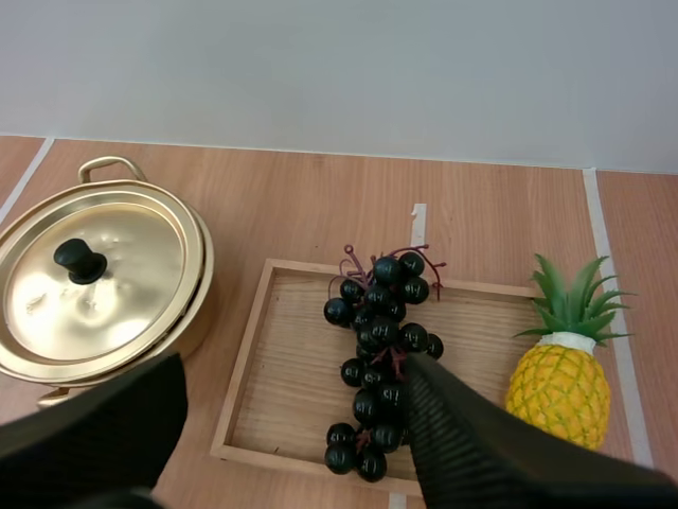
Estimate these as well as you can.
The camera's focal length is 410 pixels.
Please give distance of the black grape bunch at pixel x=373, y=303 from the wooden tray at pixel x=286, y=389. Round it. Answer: 4 in
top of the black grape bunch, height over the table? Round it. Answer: 3 in
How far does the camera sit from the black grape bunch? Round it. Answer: 11 in
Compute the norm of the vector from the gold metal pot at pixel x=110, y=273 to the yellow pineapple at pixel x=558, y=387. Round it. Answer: 12 in
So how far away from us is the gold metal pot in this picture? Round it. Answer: 12 in
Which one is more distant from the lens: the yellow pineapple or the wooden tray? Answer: the wooden tray
